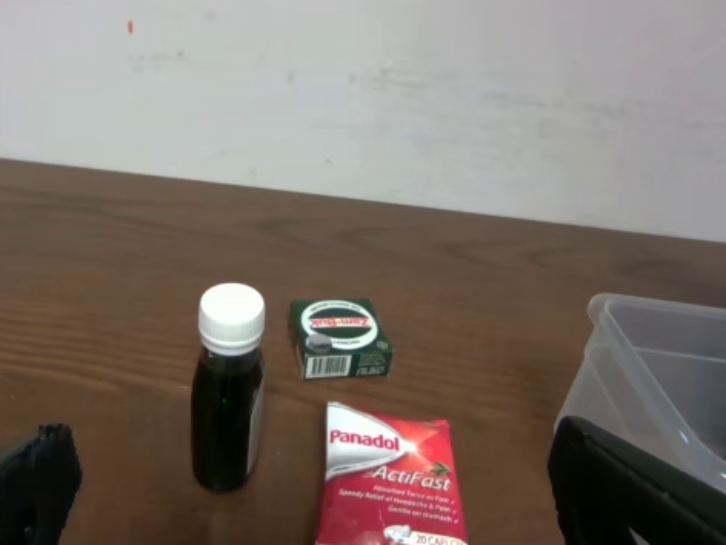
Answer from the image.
[request] Toward the container located at (683, 381): must the bottle shift left or right in the frame?
[reply] right
[request] In relation to the packet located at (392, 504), is the bottle right or left in the image?
[reply] left
